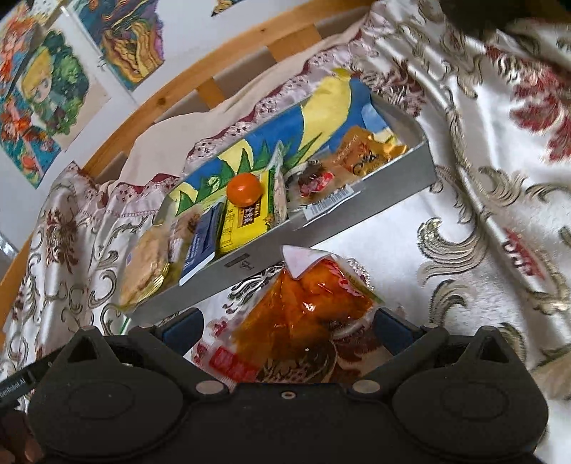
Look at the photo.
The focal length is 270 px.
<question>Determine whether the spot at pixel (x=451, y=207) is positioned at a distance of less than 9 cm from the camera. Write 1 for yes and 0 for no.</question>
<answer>0</answer>
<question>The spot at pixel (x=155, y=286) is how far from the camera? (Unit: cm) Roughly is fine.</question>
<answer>Approximately 24 cm.</answer>
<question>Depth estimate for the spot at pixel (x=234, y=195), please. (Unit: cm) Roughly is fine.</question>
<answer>Approximately 25 cm.</answer>
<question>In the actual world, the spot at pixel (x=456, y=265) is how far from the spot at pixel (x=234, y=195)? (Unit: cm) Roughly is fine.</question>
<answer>Approximately 20 cm.</answer>
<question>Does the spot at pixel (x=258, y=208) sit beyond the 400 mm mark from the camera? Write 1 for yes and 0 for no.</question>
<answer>0</answer>
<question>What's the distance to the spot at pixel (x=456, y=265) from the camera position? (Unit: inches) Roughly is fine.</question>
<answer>Approximately 6 in.</answer>
